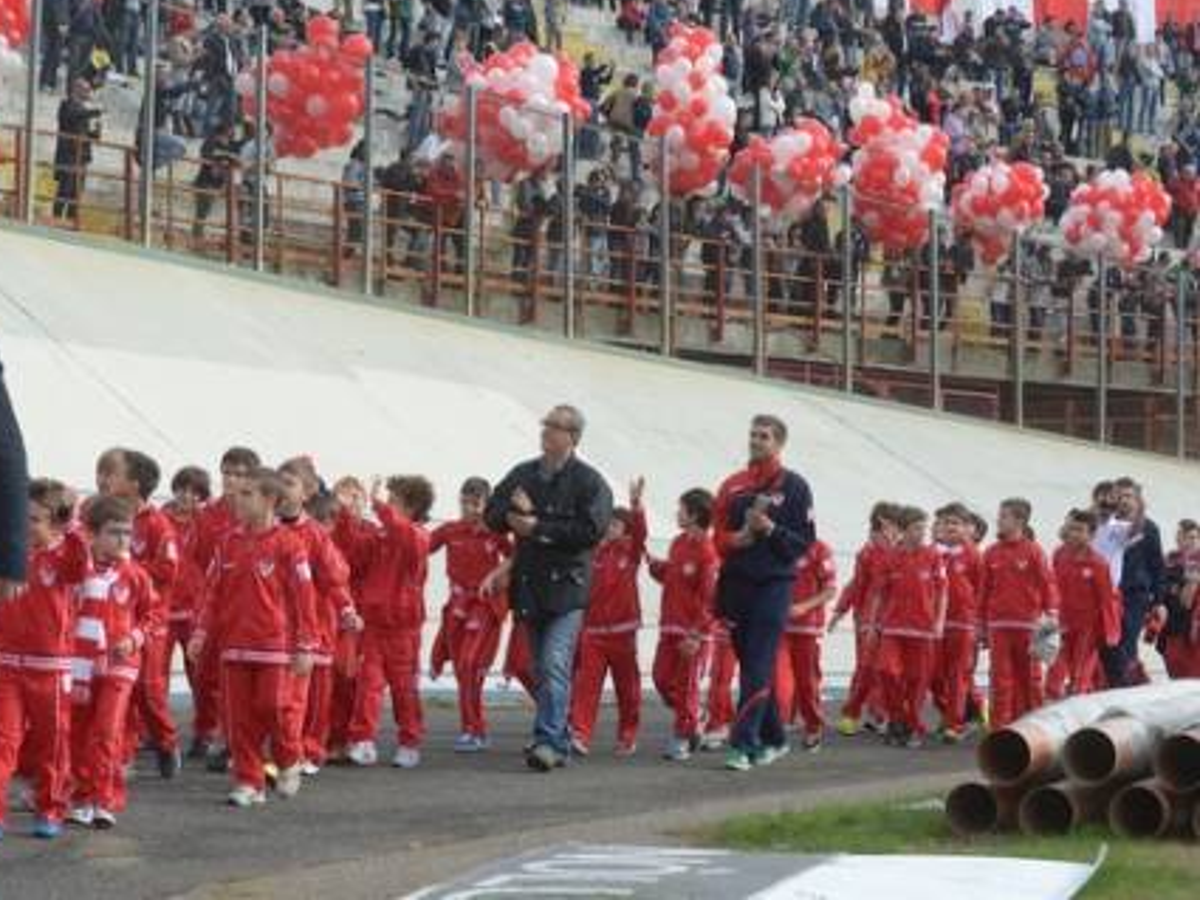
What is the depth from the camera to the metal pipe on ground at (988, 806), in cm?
1138.3
